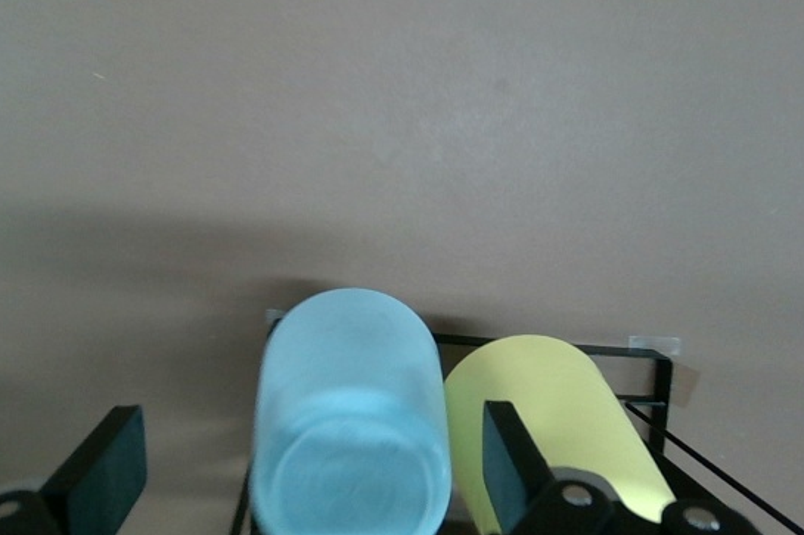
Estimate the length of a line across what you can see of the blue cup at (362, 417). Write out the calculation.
True span ≈ 6.1 cm
Edges: (255, 417), (444, 417)
Apparent span = 444 − 255 = 189 px
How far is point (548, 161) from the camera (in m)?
0.33
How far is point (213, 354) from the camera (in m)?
0.32
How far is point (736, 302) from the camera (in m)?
0.34
